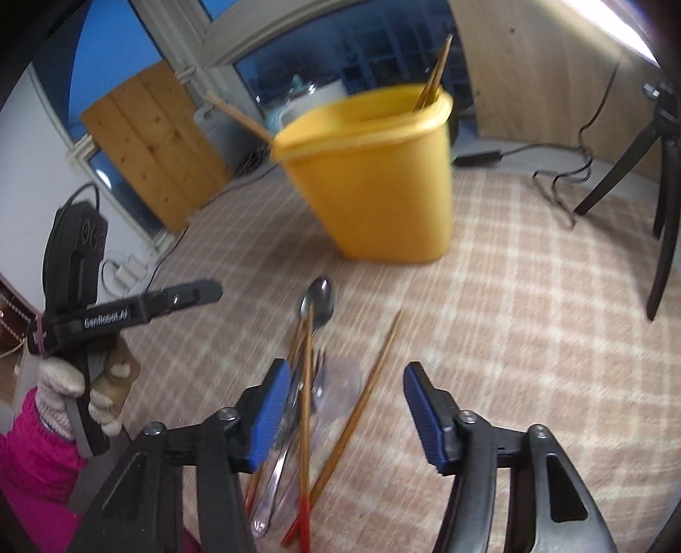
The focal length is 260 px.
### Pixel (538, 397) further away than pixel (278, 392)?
Yes

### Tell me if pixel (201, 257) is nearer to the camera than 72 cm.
Yes

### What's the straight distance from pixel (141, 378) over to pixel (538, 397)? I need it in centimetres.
Somewhere around 48.3 cm.

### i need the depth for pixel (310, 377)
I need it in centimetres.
20.0 cm from the camera.

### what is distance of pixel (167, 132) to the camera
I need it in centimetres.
Somewhere near 44.3 cm.

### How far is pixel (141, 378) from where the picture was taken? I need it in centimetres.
Pixel (141, 378) sits about 30.1 cm away.

